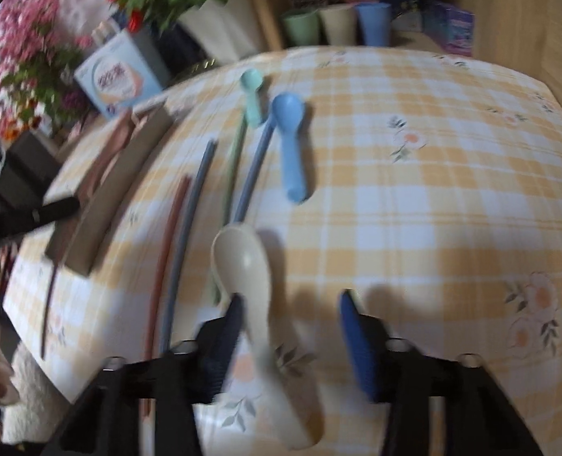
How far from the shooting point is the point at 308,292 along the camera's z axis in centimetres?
15.2

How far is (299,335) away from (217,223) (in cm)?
11.3

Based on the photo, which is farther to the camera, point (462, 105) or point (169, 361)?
point (462, 105)

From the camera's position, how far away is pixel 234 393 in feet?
0.418

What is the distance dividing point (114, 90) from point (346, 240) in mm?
779

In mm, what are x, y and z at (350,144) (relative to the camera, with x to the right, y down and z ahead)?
(63, -76, 214)

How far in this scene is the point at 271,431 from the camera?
10.9 cm

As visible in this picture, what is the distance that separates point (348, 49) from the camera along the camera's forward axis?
34.1 centimetres

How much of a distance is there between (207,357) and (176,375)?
1.3cm

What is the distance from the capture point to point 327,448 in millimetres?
97

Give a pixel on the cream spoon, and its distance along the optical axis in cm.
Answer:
[253,294], 15.1 cm

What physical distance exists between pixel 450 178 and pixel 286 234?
141 millimetres

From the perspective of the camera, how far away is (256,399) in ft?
0.403

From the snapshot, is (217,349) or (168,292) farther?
(168,292)

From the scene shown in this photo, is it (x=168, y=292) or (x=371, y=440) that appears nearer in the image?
(x=371, y=440)

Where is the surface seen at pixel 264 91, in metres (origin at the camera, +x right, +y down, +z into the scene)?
(-0.025, -0.194, 0.318)

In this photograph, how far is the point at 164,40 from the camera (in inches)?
20.32

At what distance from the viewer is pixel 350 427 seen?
0.331ft
